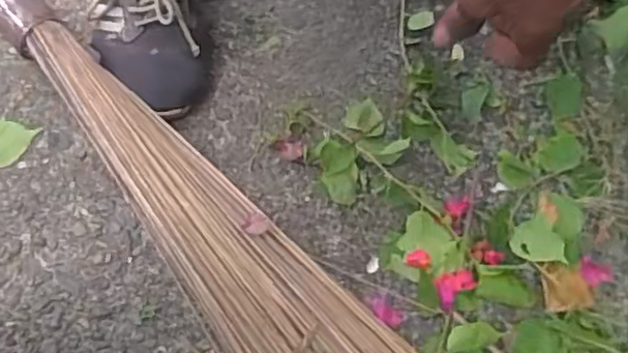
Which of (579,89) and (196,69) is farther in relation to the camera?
(579,89)

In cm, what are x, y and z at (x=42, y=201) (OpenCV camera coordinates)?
(-25.2, 2.2, 57.0)

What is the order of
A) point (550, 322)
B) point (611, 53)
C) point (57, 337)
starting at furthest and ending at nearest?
point (611, 53), point (550, 322), point (57, 337)

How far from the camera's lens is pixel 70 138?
1.985 ft

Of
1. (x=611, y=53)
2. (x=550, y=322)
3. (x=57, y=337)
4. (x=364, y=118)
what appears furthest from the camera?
(x=611, y=53)

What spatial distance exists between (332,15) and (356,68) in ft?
0.23

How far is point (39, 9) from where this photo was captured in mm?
610

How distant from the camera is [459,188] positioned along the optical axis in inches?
25.42

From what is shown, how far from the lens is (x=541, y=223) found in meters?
0.63

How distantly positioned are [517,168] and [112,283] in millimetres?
401

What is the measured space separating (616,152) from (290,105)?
319 millimetres

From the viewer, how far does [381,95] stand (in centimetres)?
69.0

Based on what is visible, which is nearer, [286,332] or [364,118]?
[286,332]

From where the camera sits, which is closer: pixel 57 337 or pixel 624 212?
pixel 57 337

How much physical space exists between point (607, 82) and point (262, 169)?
1.231 ft

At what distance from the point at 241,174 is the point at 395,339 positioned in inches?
8.13

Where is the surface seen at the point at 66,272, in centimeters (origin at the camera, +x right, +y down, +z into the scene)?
(-21.8, 8.4, 54.1)

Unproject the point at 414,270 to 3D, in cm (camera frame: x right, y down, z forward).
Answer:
(8.6, 8.5, 59.7)

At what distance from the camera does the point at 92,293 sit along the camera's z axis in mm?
537

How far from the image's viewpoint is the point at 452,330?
56.2cm

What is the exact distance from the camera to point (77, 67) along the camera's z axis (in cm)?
58.6

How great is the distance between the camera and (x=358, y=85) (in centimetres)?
69.5

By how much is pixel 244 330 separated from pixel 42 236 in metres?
0.20
